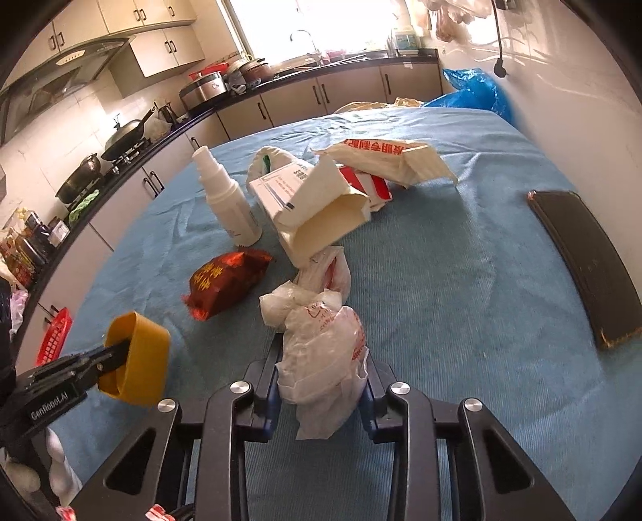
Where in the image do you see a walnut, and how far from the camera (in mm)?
I can't spot any walnut.
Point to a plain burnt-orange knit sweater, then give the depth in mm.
I can't find the plain burnt-orange knit sweater in this picture.
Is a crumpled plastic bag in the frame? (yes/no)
Yes.
